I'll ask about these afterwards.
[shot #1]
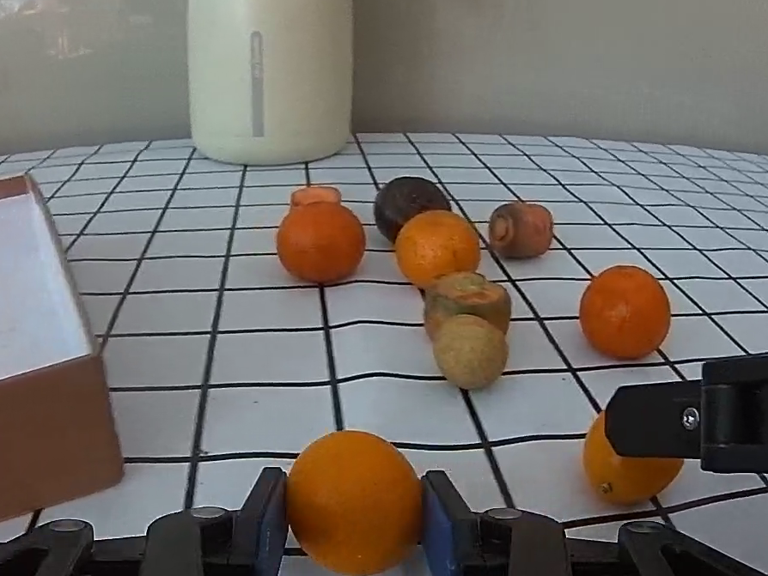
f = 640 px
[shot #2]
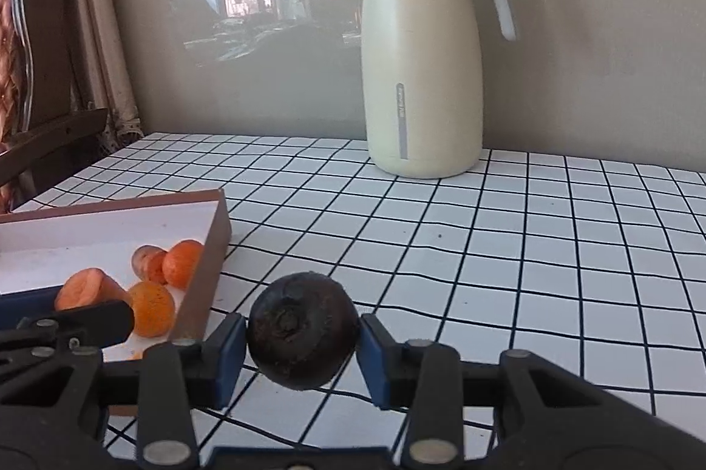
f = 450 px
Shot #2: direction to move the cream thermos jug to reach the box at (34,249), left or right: left
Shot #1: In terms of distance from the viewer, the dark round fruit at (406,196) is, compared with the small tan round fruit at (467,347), farther.
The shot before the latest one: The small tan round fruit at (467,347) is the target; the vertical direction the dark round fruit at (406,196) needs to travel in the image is down.
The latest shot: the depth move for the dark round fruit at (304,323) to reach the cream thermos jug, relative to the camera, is farther
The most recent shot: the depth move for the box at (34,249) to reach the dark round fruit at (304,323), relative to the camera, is closer
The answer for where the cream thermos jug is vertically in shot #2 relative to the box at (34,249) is up.
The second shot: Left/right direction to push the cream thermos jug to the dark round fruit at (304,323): left.
